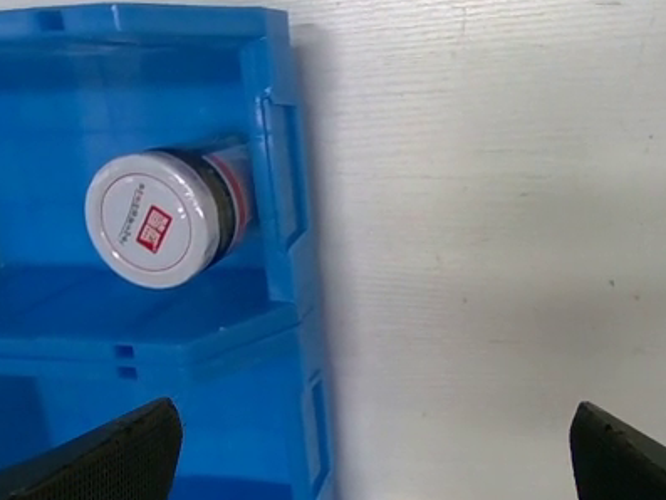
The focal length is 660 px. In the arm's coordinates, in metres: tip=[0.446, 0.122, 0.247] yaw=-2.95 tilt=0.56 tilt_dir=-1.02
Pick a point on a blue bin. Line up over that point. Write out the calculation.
Blue bin: at (7, 343)
Spot straight below the gripper: (480, 221)
Gap right in the picture ≈ -0.217 m
Gap up in the picture ≈ -0.050 m
Picture right, in the arm's axes = (cos(yaw), sin(yaw)) = (cos(-2.95), sin(-2.95)) = (-0.982, -0.190)
Picture up, in the arm's axes = (-sin(yaw), cos(yaw)) = (0.190, -0.982)
Move = gap right * picture right + gap up * picture up = -0.217 * (-0.982, -0.190) + (-0.050) * (0.190, -0.982) = (0.204, 0.090) m
New position = tip + move = (0.446, 0.122) + (0.204, 0.090) = (0.650, 0.212) m
Distance to move = sqrt(0.204^2 + 0.090^2) = 0.223 m
Already lined up (within 0.02 m)? 0.223 >= 0.02, so no
